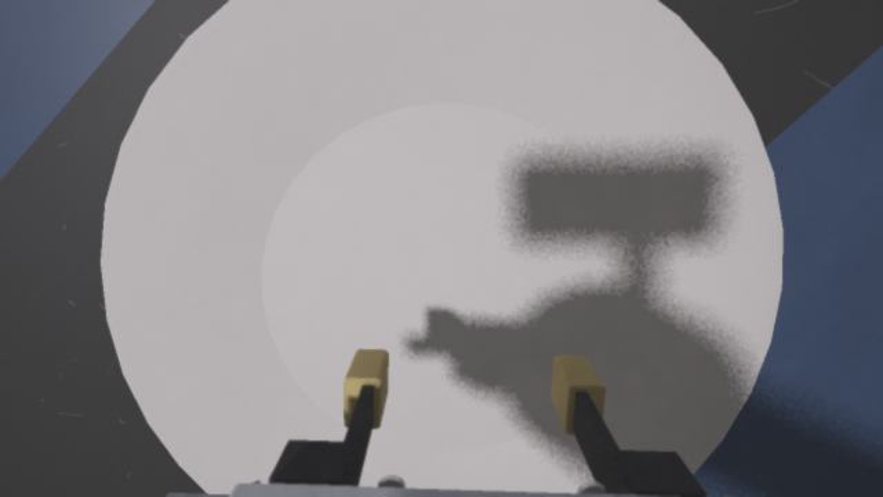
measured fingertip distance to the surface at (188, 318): 12.6cm
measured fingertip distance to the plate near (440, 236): 7.4cm
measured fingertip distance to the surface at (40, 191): 19.0cm
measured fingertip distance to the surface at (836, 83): 18.8cm
